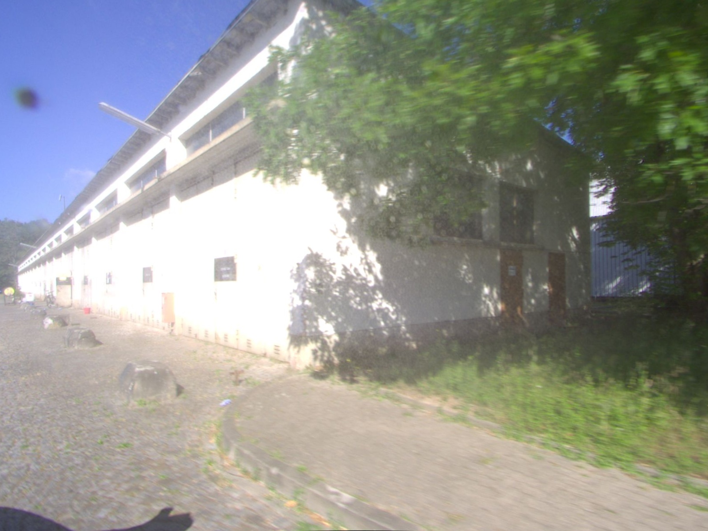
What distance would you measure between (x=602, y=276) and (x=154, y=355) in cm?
2094

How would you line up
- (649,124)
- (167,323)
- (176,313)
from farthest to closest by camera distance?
(167,323) → (176,313) → (649,124)

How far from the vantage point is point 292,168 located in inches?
155

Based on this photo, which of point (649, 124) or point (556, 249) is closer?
point (649, 124)

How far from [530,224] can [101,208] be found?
18.8 m

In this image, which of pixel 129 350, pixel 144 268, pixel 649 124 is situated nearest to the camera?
pixel 649 124

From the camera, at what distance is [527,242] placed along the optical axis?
10933 mm

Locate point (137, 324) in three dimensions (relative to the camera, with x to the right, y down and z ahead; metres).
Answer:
(-7.13, 1.86, 14.35)

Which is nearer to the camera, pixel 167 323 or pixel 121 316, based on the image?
pixel 167 323

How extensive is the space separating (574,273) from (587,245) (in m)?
1.21

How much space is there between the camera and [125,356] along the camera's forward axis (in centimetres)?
823

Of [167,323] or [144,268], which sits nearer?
[167,323]

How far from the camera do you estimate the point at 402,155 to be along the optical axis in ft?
9.77

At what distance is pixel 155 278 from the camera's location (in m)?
13.1

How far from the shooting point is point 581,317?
39.1 feet

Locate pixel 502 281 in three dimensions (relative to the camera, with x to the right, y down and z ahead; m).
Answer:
(3.29, 0.34, 9.60)

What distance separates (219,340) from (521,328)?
6.77m

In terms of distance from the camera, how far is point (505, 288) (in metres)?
9.64

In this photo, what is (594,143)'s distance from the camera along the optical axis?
3.12 metres

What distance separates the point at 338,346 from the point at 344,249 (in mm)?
1450

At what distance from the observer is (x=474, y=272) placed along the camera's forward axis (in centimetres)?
899

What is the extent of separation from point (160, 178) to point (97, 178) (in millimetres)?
9057

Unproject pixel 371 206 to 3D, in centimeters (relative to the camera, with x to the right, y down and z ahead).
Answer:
(17, -54, 412)
